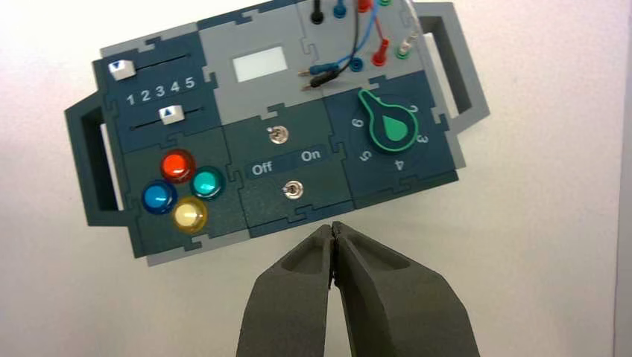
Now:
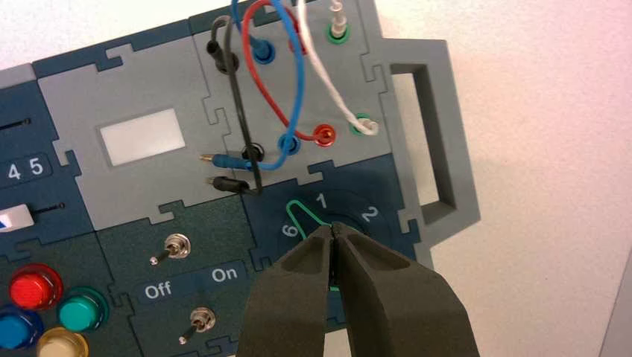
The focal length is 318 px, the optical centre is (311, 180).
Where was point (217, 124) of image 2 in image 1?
[310, 54]
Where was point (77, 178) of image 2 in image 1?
[215, 90]
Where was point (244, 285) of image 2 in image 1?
[324, 163]
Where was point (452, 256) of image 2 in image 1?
[474, 184]
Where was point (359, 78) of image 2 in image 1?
[399, 25]
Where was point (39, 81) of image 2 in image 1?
[199, 31]
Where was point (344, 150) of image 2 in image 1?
[392, 69]
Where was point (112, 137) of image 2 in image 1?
[240, 64]
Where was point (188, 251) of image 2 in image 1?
[286, 138]
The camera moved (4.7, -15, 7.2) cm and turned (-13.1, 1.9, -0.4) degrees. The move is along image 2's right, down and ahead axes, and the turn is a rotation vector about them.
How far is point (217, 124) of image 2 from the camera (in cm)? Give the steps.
Match in image 1: (310, 54)
Lens distortion: small
With the camera's turn undone = (310, 54) rotated by (13.1, -1.9, 0.4) degrees = (300, -40)
Shift in y = -40 - 124 = -164 px
Pixels from centre = -40 - 180 = -220 px
Depth = (focal length * move down - pixels from centre * move ahead) / shift = (318 * (-15) - (-220) * 7.2) / (-164) = (-4770 - (-1584)) / (-164) = -3186 / (-164) = 19.4 cm
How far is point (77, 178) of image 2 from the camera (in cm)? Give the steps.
Match in image 1: (215, 90)
Lens distortion: small
With the camera's turn undone = (215, 90) rotated by (13.1, -1.9, 0.4) degrees = (194, 2)
Shift in y = 2 - 178 = -176 px
Pixels from centre = 2 - 180 = -178 px
Depth = (focal length * move down - pixels from centre * move ahead) / shift = (318 * (-15) - (-178) * 7.2) / (-176) = (-4770 - (-1281.6)) / (-176) = -3488.4 / (-176) = 19.8 cm
